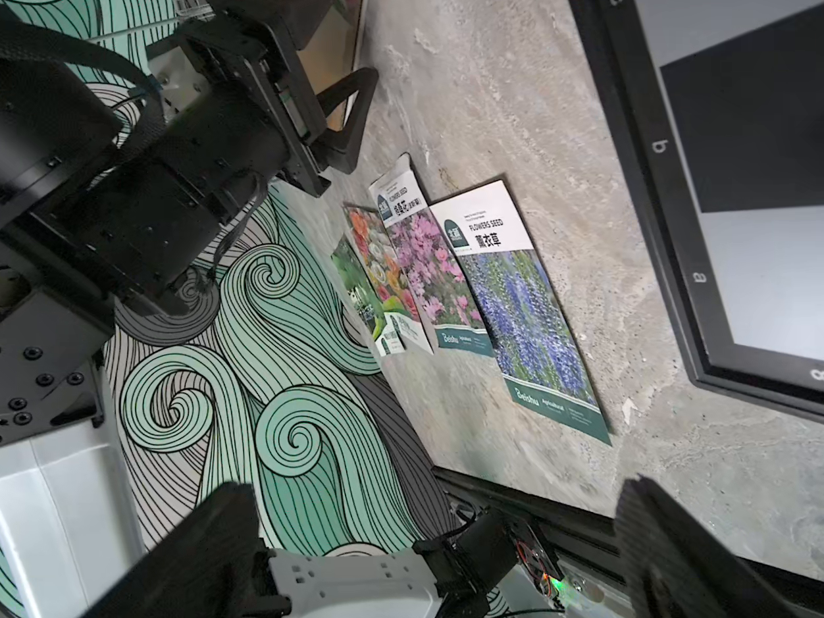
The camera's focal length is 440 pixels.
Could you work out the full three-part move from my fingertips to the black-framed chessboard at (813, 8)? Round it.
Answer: Right 8 cm, up 9 cm, forward 4 cm
